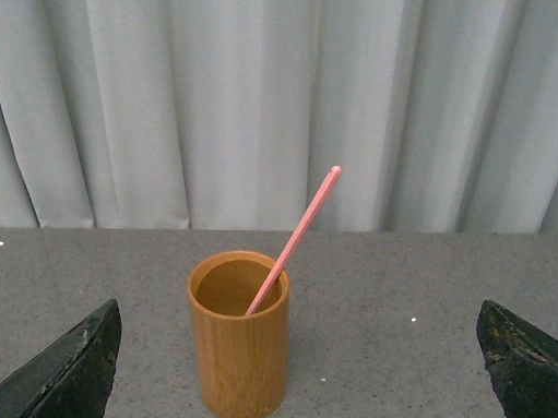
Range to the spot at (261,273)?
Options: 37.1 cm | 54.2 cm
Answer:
37.1 cm
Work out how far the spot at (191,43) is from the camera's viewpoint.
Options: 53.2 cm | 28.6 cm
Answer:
53.2 cm
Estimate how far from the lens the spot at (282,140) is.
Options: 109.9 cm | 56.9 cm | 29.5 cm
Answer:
56.9 cm
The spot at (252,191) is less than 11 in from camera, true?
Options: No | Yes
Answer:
No
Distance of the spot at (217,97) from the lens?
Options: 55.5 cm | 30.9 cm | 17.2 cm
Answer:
55.5 cm
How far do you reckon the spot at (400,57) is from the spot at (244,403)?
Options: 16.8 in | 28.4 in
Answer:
16.8 in
